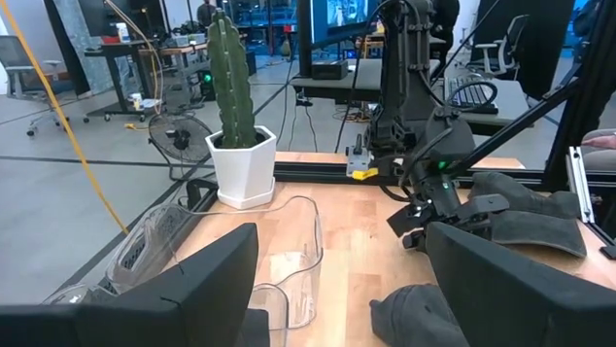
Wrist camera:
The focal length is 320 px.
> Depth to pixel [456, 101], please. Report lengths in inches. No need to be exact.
41in
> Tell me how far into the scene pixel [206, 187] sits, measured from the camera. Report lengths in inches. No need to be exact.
28in
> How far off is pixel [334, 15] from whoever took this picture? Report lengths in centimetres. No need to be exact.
114cm
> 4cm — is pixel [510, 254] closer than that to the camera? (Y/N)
N
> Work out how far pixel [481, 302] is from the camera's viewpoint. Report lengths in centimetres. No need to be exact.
8cm
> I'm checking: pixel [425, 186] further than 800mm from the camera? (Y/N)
N
